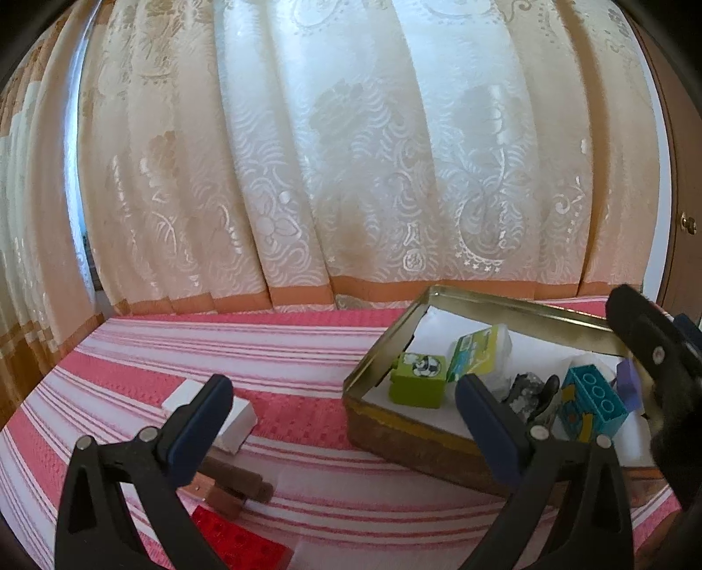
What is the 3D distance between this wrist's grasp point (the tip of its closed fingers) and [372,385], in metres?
0.10

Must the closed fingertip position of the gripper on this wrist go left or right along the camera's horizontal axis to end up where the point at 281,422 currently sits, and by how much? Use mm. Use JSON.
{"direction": "left", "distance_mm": 52}

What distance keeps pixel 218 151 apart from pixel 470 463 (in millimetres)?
384

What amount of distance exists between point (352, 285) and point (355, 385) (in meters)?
0.21

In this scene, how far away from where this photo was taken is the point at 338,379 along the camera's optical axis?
0.817 feet

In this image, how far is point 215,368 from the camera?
26.9 centimetres

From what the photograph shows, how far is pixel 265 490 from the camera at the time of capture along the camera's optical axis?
0.463 ft

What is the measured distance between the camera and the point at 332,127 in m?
0.28

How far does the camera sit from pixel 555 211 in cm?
28.7

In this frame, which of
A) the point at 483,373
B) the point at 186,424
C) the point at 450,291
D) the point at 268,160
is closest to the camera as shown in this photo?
the point at 186,424

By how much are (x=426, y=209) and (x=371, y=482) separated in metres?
0.28

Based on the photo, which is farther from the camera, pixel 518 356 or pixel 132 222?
pixel 132 222

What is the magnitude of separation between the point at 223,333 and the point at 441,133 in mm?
386

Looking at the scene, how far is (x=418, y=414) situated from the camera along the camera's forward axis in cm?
19.1

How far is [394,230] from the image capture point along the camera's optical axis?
1.032ft

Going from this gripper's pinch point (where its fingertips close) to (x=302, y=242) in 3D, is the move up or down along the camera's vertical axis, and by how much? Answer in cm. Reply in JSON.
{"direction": "up", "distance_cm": 10.5}

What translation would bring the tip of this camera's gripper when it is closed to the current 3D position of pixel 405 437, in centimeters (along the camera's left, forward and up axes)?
(-3.7, 1.2, -4.8)

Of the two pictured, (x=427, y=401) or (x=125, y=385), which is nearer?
(x=427, y=401)

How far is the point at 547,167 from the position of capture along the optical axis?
26.3 centimetres

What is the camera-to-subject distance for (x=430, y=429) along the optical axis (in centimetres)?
12.9

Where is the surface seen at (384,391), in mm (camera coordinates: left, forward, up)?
(-34, 216, -78)

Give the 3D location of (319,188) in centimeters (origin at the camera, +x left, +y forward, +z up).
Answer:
(3.2, 33.4, 14.8)

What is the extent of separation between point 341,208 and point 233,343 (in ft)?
0.72

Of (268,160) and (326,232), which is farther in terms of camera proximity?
(326,232)

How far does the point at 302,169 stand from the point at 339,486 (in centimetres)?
35.1

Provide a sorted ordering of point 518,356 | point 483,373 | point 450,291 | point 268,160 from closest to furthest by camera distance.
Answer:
1. point 483,373
2. point 518,356
3. point 268,160
4. point 450,291

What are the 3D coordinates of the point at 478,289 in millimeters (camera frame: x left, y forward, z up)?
(-193, 351, 15)
